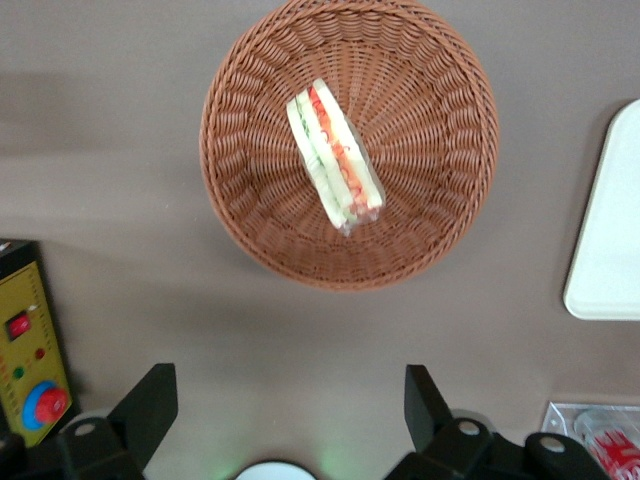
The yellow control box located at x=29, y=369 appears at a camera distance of 476 millimeters.
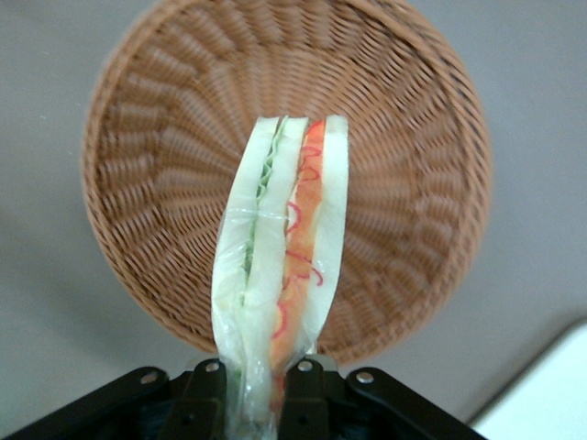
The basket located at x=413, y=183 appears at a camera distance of 280 millimeters.
